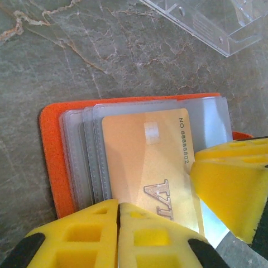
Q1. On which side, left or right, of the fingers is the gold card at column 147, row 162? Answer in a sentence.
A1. In the photo, the gold card at column 147, row 162 is found to the right of the gripper.

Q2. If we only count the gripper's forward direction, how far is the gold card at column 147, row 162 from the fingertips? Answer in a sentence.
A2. Looking down the gripper's axis, the fingertips are behind the gold card at column 147, row 162 by 2.0 cm.

